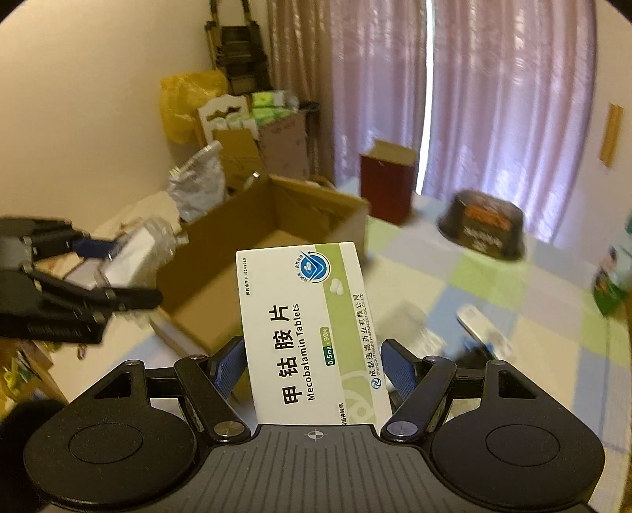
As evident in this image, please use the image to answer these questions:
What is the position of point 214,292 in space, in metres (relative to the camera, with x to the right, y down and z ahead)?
(-0.176, 0.035, 0.498)

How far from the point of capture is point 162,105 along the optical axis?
1.222 metres

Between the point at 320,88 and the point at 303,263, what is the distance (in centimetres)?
183.8

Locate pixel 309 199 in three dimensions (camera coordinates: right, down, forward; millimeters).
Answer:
(-10, -131, 519)

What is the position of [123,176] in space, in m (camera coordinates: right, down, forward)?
(-1.053, -0.530, 1.311)

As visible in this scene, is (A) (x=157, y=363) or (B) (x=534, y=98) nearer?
(A) (x=157, y=363)

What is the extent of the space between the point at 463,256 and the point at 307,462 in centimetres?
57.7

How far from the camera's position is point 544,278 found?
0.473 meters

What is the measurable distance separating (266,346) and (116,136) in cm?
163.2

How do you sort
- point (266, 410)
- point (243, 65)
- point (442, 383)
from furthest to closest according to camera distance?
point (243, 65) > point (266, 410) > point (442, 383)

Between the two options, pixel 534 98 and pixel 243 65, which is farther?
pixel 243 65

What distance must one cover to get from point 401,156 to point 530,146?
1.048m

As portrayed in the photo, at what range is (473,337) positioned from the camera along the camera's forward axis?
0.399 meters

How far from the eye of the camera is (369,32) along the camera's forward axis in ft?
3.739

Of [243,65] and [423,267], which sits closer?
[423,267]

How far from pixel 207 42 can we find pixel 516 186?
6.254ft

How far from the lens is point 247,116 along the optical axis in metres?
1.243

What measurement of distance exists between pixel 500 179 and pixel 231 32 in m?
1.822

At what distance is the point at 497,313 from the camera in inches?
16.80

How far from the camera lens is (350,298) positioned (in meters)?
0.140

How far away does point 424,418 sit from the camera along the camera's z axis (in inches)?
2.39

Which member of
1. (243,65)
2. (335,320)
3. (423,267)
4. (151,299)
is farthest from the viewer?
(243,65)

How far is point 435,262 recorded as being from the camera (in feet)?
1.742
